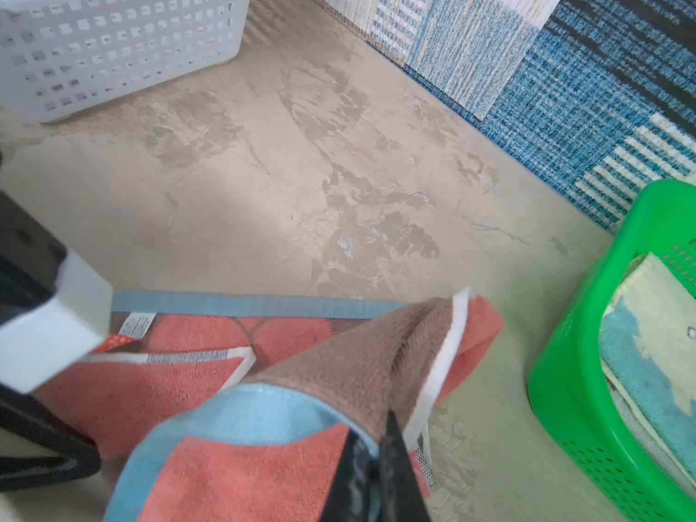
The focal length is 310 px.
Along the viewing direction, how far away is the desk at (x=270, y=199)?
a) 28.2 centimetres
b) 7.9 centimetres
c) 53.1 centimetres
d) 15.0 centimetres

a

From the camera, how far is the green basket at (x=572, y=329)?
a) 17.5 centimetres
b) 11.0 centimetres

a

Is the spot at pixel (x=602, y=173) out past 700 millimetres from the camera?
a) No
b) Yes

a

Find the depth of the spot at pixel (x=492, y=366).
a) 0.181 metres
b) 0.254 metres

b

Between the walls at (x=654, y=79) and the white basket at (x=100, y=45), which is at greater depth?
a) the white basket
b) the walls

b

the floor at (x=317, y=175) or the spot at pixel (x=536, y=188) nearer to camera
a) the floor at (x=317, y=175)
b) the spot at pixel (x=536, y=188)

a

